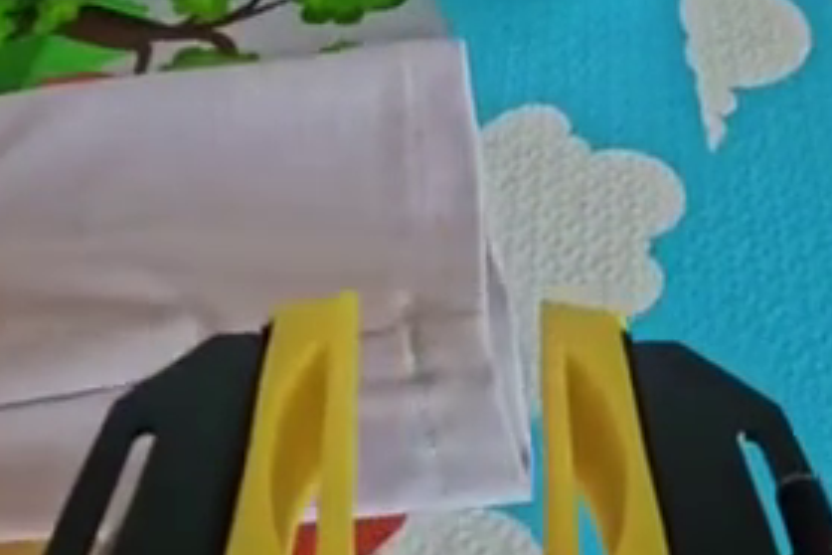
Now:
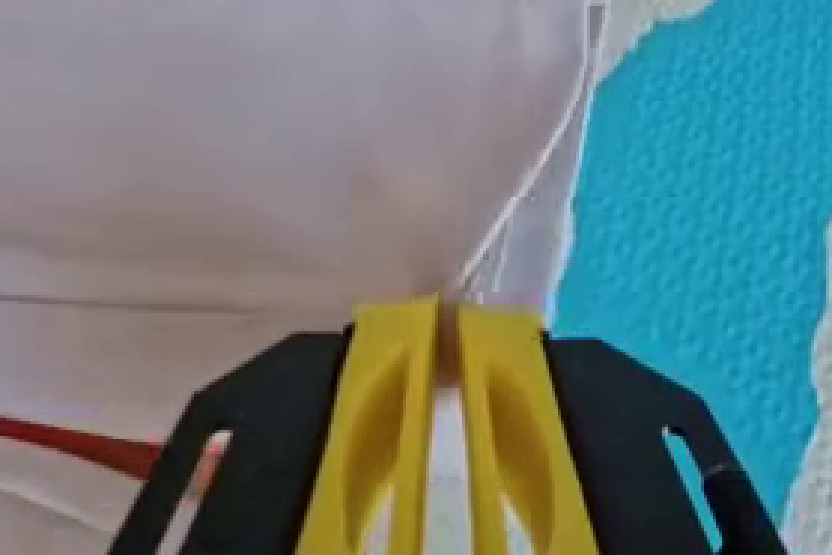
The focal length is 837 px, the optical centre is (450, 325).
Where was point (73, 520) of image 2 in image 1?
out of view
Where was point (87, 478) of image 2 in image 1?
out of view
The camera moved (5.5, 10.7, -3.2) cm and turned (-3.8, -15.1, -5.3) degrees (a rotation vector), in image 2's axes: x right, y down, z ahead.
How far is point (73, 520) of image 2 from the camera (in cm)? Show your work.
In image 1: out of view, so can't triangulate
Depth by eye ≈ 29.0 cm
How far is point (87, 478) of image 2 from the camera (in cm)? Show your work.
In image 1: out of view, so can't triangulate
Depth by eye ≈ 29.2 cm
